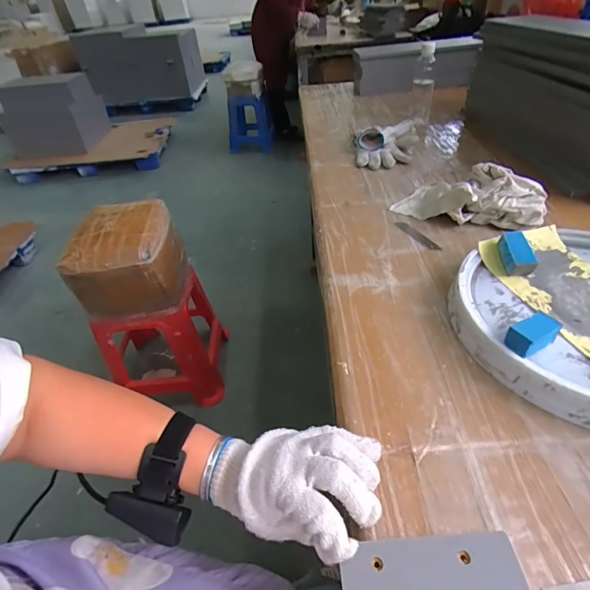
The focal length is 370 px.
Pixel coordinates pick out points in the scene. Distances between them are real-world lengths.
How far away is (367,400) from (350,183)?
526 millimetres

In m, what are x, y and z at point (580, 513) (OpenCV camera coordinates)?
(0.232, 0.177, 0.302)

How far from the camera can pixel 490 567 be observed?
0.269 metres

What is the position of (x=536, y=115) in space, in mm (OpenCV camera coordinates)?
(700, -521, 1076)

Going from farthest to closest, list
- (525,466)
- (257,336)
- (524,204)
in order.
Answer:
(257,336)
(524,204)
(525,466)

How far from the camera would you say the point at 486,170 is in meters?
0.629

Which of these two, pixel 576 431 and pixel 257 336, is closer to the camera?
pixel 576 431

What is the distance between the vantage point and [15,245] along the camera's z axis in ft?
6.673

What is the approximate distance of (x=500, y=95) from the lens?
1060mm

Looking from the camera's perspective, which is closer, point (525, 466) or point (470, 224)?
point (525, 466)

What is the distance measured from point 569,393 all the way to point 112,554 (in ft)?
1.535

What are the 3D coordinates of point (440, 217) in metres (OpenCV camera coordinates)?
(0.253, -0.136, 0.646)

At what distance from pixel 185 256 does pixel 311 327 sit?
0.693 meters

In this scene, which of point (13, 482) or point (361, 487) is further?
point (13, 482)

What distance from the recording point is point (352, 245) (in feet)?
2.009

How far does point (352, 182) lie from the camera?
0.793 metres

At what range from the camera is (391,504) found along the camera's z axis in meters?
0.315

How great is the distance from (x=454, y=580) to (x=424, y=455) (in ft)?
0.314

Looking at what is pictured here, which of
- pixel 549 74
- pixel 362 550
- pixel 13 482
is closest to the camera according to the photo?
pixel 362 550

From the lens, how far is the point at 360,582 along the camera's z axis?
0.271m

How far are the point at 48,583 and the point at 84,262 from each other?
80.3 cm

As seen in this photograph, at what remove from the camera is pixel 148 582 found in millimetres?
350

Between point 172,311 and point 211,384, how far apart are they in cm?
35.9
